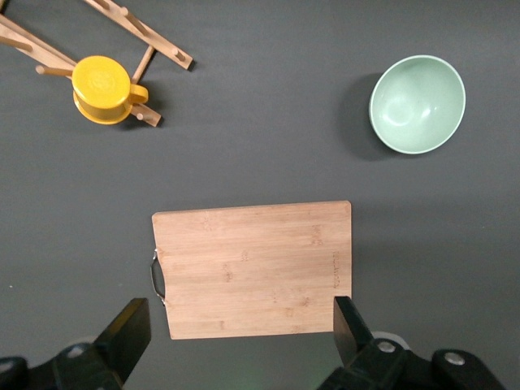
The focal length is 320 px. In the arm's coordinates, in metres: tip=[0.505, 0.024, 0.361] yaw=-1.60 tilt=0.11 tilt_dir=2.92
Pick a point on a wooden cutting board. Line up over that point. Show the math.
Wooden cutting board: at (257, 270)
Spot straight below the gripper: (260, 193)
Error right in the picture ~ -0.008 m
Error up in the picture ~ -0.132 m
Picture right, in the arm's axes = (cos(yaw), sin(yaw)) = (cos(-1.60), sin(-1.60)) = (-0.029, -1.000)
Picture up, in the arm's axes = (-sin(yaw), cos(yaw)) = (1.000, -0.029)
Move = error right * picture right + error up * picture up = -0.008 * (-0.029, -1.000) + (-0.132) * (1.000, -0.029) = (-0.132, 0.012) m
Goal = tip + move = (0.505, 0.024) + (-0.132, 0.012) = (0.373, 0.036) m
Length of the move = sqrt((-0.132)**2 + 0.012**2) = 0.133 m
Lined up already (within 0.02 m)? 0.133 >= 0.02, so no
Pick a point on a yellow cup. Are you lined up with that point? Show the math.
Yellow cup: at (106, 93)
Spot straight below the gripper: (260, 193)
Error right in the picture ~ -0.188 m
Error up in the picture ~ 0.150 m
Picture right, in the arm's axes = (cos(yaw), sin(yaw)) = (cos(-1.60), sin(-1.60)) = (-0.029, -1.000)
Picture up, in the arm's axes = (-sin(yaw), cos(yaw)) = (1.000, -0.029)
Move = error right * picture right + error up * picture up = -0.188 * (-0.029, -1.000) + 0.150 * (1.000, -0.029) = (0.155, 0.184) m
Goal = tip + move = (0.505, 0.024) + (0.155, 0.184) = (0.660, 0.208) m
Length of the move = sqrt(0.155**2 + 0.184**2) = 0.241 m
Lined up (within 0.02 m)? 0.241 >= 0.02, so no
